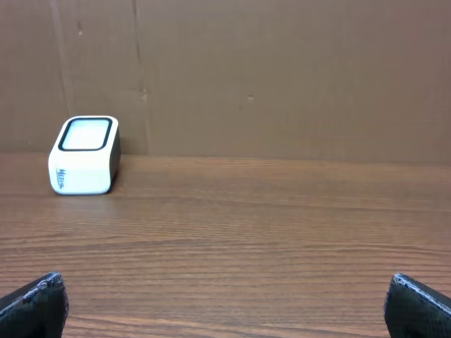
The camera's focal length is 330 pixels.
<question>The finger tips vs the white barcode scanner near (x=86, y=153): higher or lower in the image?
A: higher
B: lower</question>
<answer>B</answer>
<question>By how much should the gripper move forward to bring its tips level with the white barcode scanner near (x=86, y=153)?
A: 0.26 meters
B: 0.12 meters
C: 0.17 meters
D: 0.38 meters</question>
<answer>D</answer>
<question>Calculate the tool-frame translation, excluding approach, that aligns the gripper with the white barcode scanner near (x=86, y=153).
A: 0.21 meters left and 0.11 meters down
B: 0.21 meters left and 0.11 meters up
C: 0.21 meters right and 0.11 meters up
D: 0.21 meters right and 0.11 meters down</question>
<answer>A</answer>
